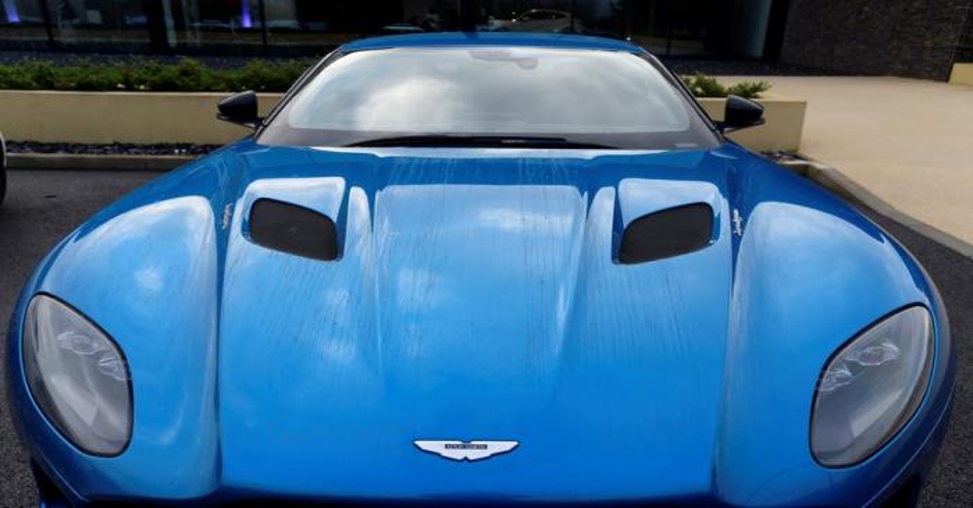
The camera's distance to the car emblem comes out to 147 centimeters.
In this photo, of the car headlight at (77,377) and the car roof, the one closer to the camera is the car headlight.
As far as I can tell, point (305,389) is 155 centimeters from the camera.
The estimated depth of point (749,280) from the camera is 174 centimeters.
